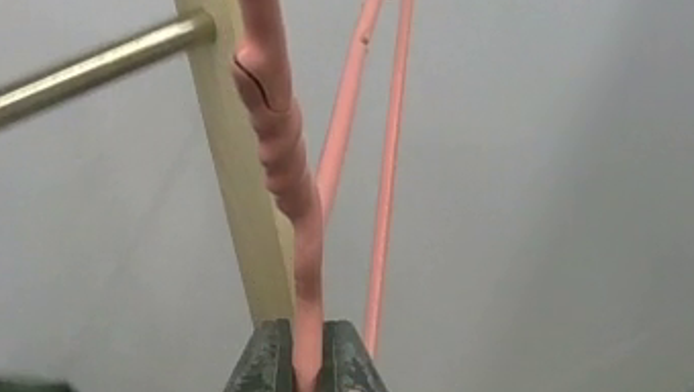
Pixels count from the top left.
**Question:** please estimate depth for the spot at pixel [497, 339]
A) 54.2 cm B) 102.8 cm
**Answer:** A

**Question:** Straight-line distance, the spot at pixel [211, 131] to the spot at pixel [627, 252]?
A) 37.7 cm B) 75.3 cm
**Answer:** A

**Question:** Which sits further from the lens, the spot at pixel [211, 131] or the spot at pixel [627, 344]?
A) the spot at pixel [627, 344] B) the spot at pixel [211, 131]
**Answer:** A

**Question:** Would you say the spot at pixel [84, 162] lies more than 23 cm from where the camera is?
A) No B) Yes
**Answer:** B

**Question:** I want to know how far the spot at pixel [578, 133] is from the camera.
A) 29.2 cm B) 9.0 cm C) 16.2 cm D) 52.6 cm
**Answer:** D

